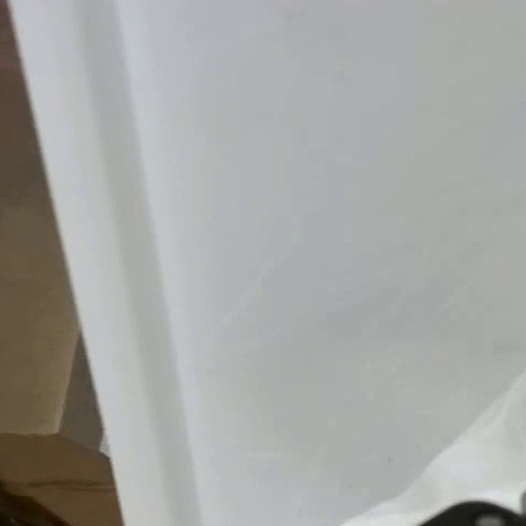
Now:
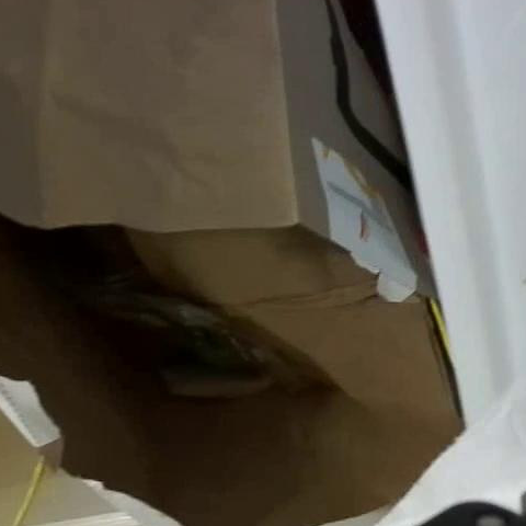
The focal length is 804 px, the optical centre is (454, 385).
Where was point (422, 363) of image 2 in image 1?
out of view
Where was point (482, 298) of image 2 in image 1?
out of view
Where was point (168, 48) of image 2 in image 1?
out of view
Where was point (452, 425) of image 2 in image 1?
out of view
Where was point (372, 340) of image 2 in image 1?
out of view
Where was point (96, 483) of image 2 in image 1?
out of view
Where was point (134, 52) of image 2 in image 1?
out of view
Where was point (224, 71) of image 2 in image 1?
[27, 248]
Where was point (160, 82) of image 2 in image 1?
out of view
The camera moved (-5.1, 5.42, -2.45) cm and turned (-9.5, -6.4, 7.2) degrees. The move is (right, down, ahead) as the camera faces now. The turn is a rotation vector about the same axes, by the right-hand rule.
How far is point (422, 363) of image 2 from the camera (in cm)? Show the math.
Match in image 1: out of view, so can't triangulate
Estimated depth ≈ 52.6 cm
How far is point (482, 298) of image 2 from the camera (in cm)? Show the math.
Match in image 1: out of view, so can't triangulate
Estimated depth ≈ 26.1 cm
